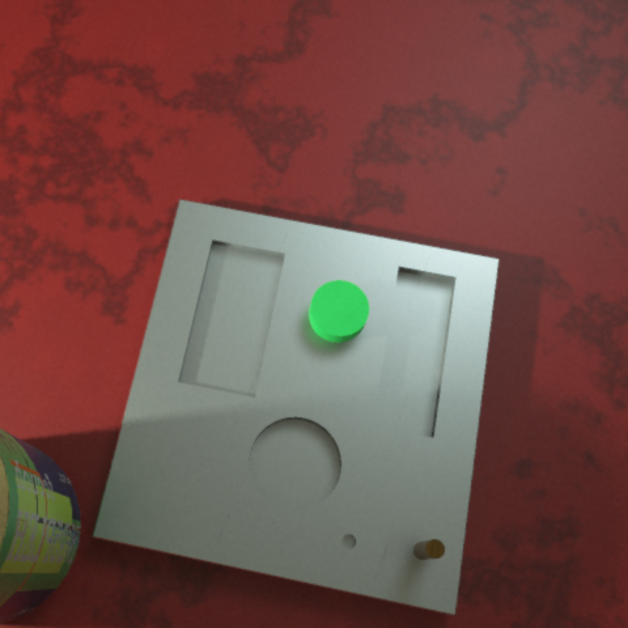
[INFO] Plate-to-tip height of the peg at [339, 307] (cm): 1
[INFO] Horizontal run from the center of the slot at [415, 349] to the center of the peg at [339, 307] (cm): 4
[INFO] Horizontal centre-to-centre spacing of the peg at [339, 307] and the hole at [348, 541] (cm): 10
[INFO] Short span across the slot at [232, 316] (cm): 3
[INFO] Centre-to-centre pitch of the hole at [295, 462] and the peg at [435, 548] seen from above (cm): 6
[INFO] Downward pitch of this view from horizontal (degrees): 72
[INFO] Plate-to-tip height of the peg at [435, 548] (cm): 3
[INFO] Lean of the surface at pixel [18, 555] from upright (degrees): 0
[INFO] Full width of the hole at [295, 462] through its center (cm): 4
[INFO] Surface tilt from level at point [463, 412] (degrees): 0
